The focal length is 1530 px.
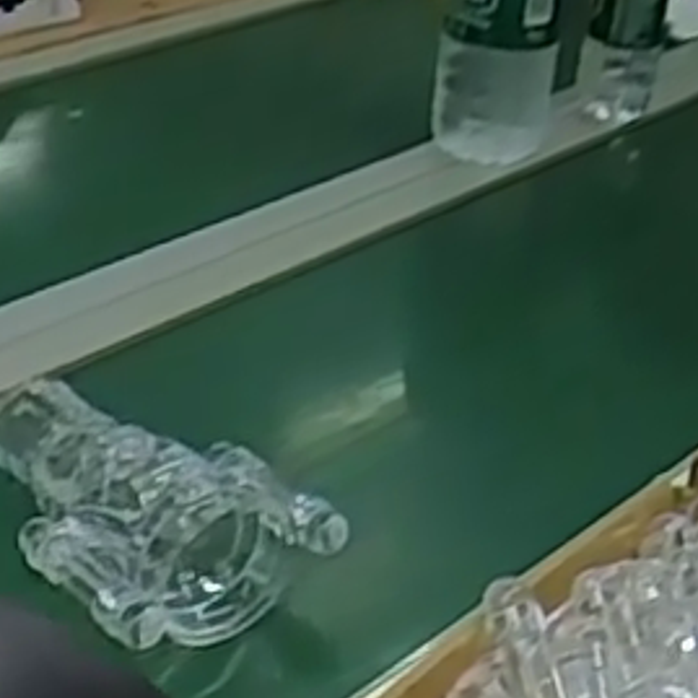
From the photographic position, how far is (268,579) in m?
0.726

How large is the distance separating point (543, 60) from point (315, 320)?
0.274 meters

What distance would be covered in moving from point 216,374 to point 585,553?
1.673 feet

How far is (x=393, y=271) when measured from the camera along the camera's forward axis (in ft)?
3.948

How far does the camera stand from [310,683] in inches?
29.00

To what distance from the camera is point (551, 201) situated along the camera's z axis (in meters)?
1.215

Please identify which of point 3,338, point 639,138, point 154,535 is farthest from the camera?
point 639,138

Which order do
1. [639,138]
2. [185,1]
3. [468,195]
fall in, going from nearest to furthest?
[468,195], [639,138], [185,1]

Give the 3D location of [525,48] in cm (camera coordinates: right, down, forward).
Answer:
(13.4, -22.8, 117.7)

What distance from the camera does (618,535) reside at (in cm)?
71.3

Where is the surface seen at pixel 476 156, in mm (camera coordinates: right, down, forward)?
(102, -154, 1239)

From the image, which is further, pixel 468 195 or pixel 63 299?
pixel 468 195

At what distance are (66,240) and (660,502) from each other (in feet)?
3.671

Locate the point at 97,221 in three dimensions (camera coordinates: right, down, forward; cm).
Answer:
(-28.4, -14.3, 172.6)

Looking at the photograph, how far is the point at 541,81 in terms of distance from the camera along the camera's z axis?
1.226 metres

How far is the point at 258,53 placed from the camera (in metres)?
1.702

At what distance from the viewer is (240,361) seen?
3.843ft

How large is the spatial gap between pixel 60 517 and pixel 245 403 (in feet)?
1.484

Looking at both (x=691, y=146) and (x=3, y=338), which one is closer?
(x=3, y=338)

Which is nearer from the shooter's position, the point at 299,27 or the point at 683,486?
the point at 683,486

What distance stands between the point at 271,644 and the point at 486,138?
2.060 feet

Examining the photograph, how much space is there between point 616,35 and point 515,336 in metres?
0.339

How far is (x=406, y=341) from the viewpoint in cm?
114.5
